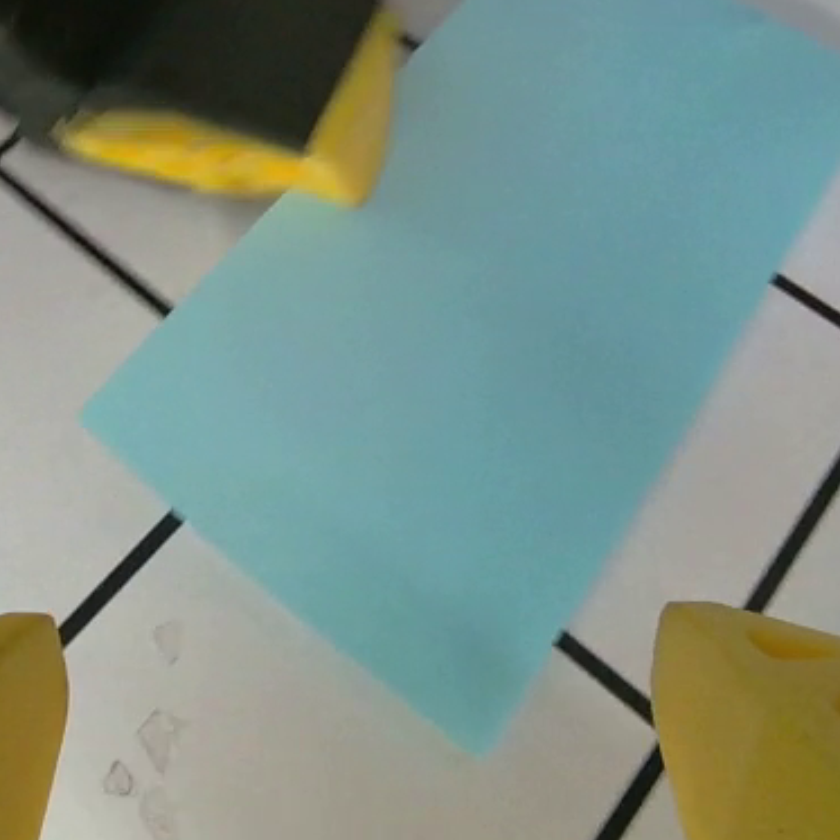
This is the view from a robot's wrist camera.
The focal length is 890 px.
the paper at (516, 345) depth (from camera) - 8in
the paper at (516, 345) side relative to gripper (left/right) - right
